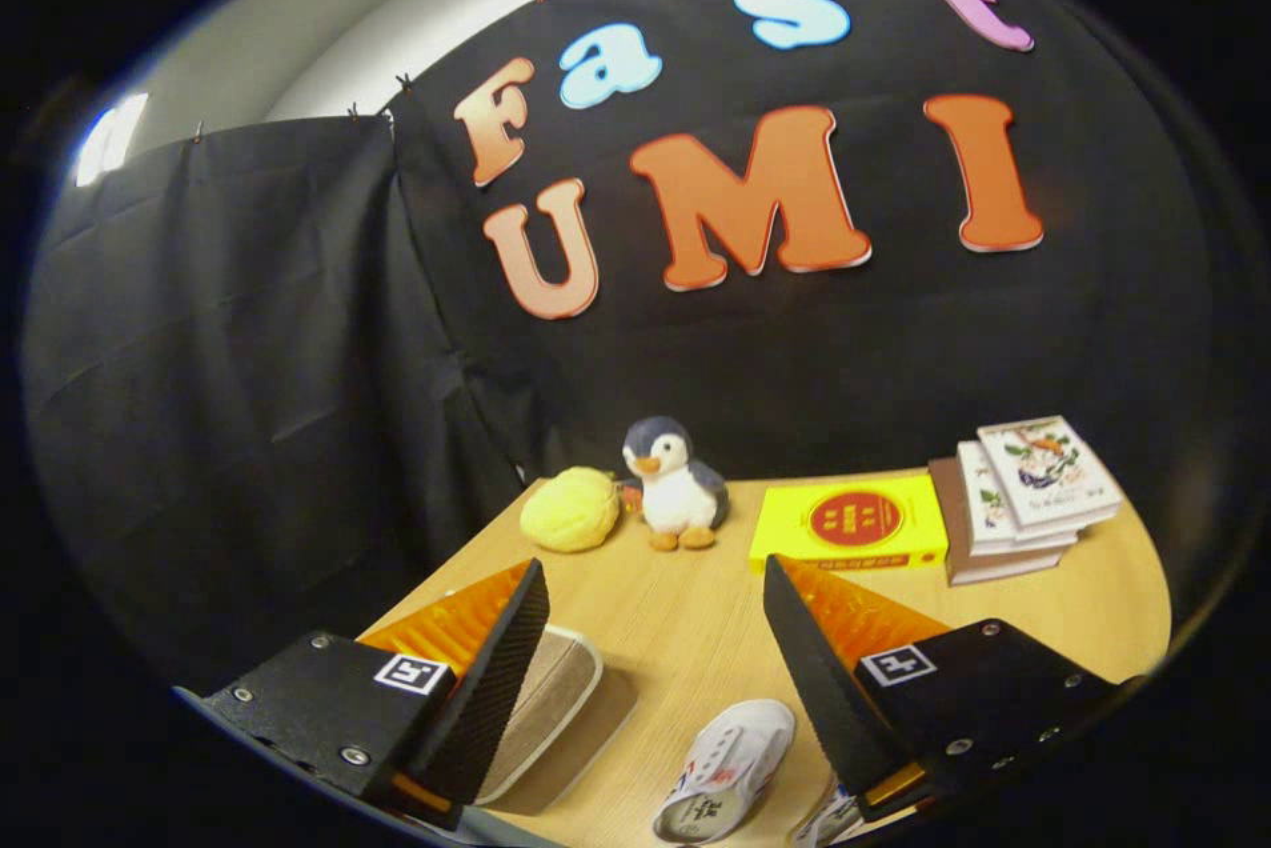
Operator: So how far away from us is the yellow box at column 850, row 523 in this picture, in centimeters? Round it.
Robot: That's 52 cm.
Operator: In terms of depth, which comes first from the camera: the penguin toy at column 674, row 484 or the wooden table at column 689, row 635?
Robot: The closer one is the wooden table.
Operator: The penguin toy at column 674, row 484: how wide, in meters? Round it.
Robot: Probably around 0.11 m.
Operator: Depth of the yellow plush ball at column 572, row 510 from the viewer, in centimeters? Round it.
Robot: Roughly 64 cm.
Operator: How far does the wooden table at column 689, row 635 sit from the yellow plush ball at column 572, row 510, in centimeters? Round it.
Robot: Around 29 cm, point to point.
